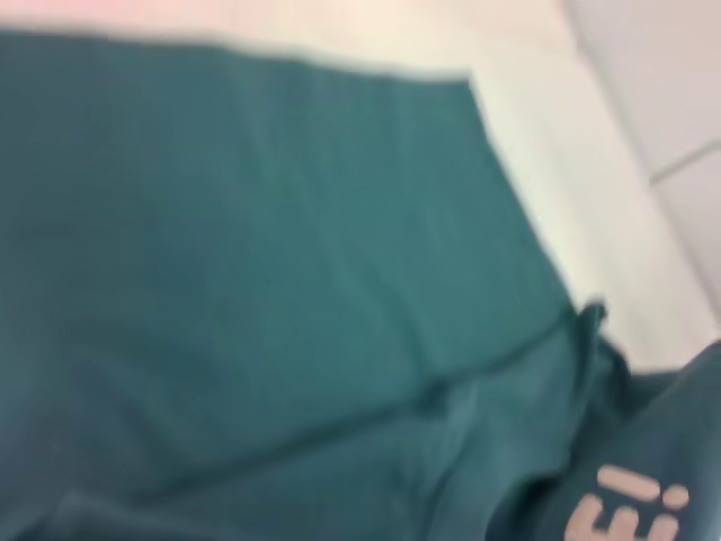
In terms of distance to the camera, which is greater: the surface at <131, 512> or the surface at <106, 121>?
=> The surface at <106, 121>.
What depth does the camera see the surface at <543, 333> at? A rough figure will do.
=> 527 millimetres.
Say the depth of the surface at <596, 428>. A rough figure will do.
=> 495 millimetres.
